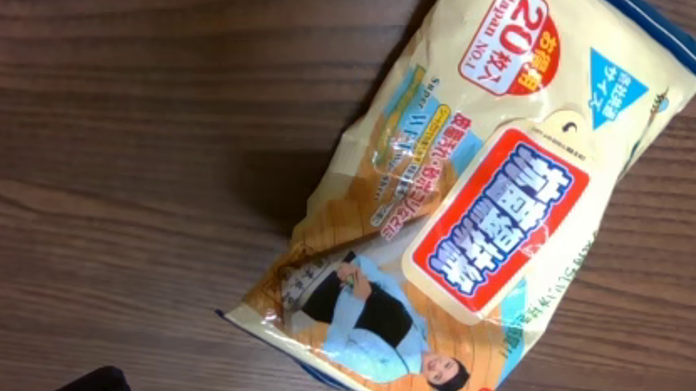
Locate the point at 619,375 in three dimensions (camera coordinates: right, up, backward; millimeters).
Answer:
(157, -104, -296)

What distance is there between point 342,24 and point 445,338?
14.3cm

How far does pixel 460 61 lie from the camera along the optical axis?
20.2cm

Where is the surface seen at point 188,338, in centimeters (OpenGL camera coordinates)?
(-8.0, -7.3, -28.8)

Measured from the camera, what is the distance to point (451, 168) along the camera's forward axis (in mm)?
226

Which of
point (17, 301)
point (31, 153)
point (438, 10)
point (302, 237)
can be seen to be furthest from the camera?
point (17, 301)

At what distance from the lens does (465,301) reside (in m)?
0.24

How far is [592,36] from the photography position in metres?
0.20

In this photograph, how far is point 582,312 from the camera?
282mm

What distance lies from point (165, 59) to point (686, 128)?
242 millimetres

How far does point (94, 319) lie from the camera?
284 mm

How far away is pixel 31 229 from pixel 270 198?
111 millimetres

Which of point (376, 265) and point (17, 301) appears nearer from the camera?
point (376, 265)

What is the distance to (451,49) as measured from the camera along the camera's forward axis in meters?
0.20

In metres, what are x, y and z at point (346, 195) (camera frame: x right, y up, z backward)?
(0.000, 0.000, -0.239)

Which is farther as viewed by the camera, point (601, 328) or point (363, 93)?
point (601, 328)

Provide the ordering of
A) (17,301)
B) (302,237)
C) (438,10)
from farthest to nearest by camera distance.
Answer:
(17,301) → (302,237) → (438,10)

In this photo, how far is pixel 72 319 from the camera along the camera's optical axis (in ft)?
0.93

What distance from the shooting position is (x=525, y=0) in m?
0.19

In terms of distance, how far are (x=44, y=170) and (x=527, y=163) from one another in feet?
0.69

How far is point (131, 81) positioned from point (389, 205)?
0.401 feet

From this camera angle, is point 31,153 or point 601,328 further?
point 601,328

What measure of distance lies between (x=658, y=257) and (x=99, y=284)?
28.4 centimetres
